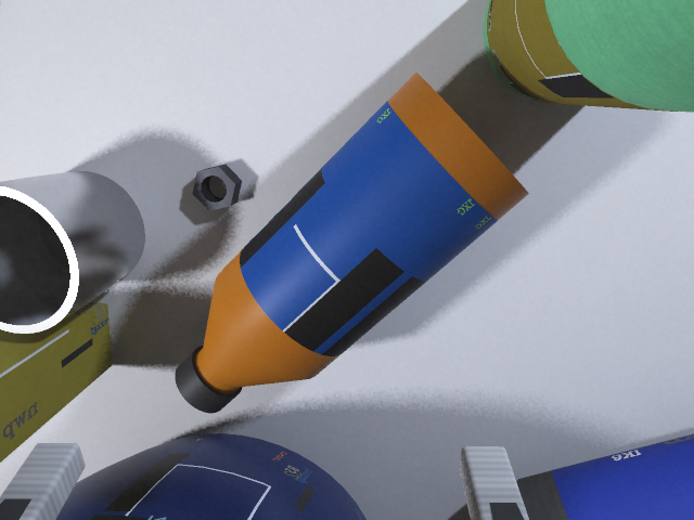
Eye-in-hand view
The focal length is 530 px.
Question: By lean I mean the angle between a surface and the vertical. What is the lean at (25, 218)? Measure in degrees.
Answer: 3

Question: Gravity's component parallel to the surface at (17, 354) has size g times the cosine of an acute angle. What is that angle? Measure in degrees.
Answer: 0

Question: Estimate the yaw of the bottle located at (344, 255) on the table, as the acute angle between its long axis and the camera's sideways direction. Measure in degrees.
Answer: 45

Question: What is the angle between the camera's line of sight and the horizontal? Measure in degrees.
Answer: 71

